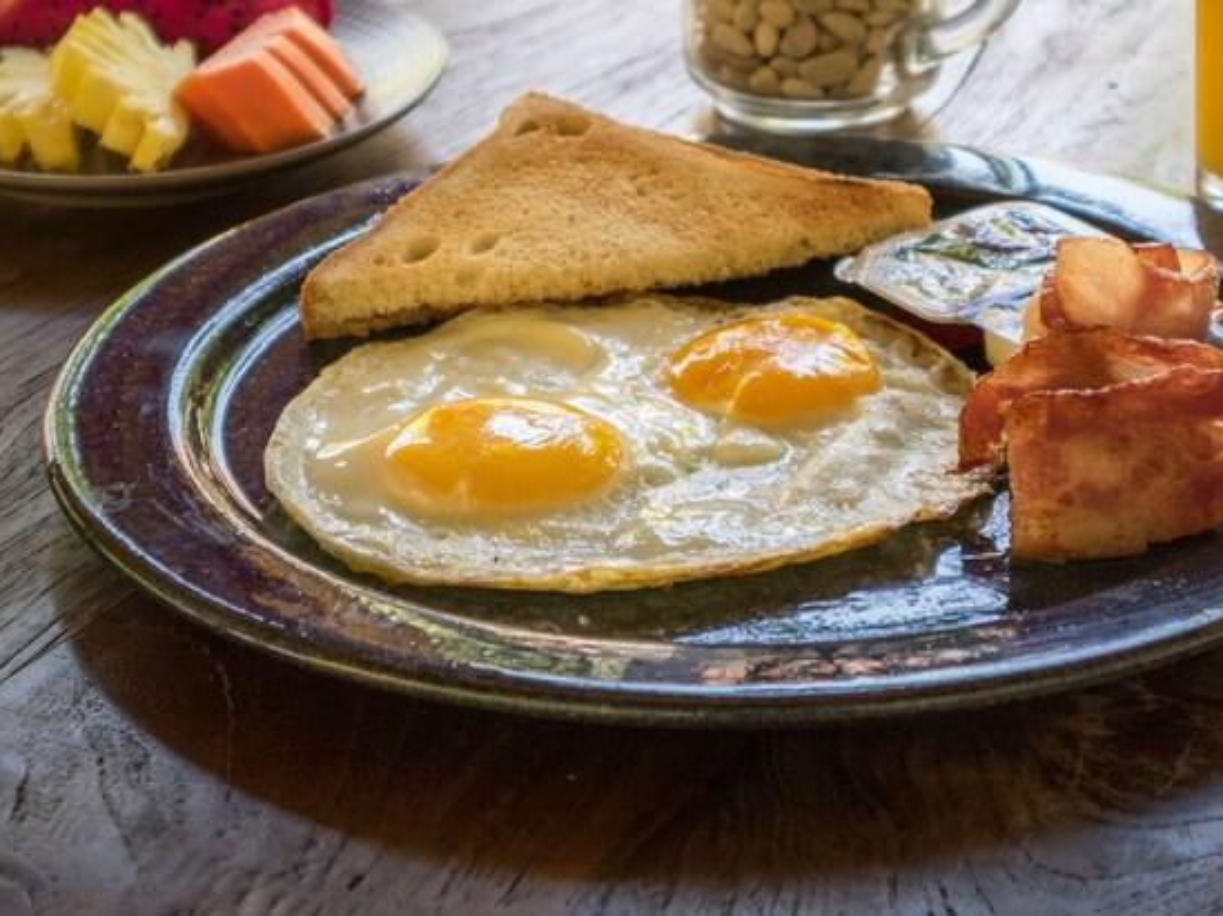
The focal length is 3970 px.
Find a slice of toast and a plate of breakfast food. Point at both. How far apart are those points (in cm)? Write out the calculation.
Slice of toast: pixel (591, 221), depth ~ 87.0 cm
Plate of breakfast food: pixel (736, 429), depth ~ 78.8 cm
Gap across the image ~ 5.1 cm
Depth gap = 87.0 - 78.8 = 8.2 cm
Distance = sqrt(gap across the image**2 + depth gap**2) = sqrt(5.1**2 + 8.2**2) = 9.7 cm
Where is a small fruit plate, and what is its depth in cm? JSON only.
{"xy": [105, 174], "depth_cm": 91.8}
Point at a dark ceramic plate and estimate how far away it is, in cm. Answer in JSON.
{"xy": [769, 629], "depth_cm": 73.0}
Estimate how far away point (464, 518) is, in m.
0.758
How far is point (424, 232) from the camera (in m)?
0.861
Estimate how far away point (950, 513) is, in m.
0.764
